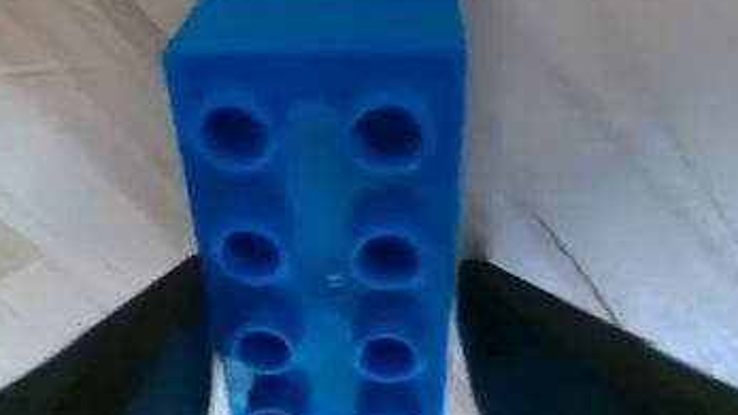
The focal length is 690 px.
**Tell me which of the spot at pixel <235, 156> and the spot at pixel <662, 262> is more distant from the lens.**
spot at pixel <662, 262>

**Tell me which of the spot at pixel <162, 326> and the spot at pixel <524, 388> is more distant from the lens.**
spot at pixel <524, 388>

**what depth is the spot at pixel <137, 301> at
Report lengths in centimeters. Number only.**
8.1

**What is the distance between the camera and the spot at pixel <279, 299>? Report lengths in centimeters. Number only.**
8.4

**I want to know how far the spot at pixel <383, 54> is from the camera. Report lengths in centimeters. Number only.**
6.6

**Estimate the real-world distance between the spot at pixel <279, 299> and the spot at pixel <383, 54>. Report lengths in centimeters. Number only.**
3.4

